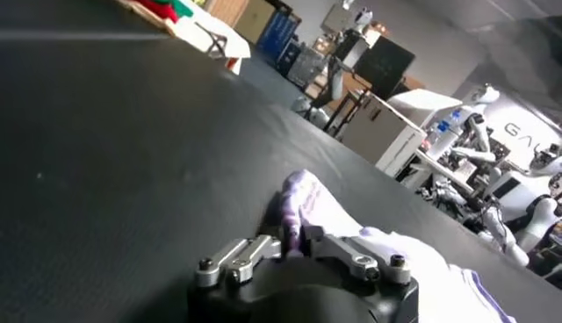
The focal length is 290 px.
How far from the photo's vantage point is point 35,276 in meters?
0.123

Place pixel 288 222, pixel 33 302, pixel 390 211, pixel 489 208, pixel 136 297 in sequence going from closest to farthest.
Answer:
pixel 33 302
pixel 136 297
pixel 288 222
pixel 390 211
pixel 489 208

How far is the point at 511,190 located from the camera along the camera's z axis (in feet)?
6.012

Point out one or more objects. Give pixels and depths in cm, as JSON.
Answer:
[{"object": "lavender cloth", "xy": [303, 197], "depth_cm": 27.1}]

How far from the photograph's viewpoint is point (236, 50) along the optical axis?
3.052ft

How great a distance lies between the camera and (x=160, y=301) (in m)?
0.144

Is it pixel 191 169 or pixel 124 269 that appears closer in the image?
pixel 124 269

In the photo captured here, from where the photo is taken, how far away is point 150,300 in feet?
0.466

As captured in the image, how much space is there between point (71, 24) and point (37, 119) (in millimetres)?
209

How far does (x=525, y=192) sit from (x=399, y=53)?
120.3 centimetres

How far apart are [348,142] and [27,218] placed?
5.692ft

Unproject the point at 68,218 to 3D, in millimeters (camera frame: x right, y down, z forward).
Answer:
(-113, 30, 151)

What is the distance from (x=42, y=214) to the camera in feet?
0.476

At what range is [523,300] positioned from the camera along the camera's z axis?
0.479m

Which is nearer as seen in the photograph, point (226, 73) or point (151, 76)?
point (151, 76)

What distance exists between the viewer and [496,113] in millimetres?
4761

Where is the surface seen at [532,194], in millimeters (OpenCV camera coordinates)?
(1536, 197, 1747)

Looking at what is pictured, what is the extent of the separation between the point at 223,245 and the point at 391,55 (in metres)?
2.183
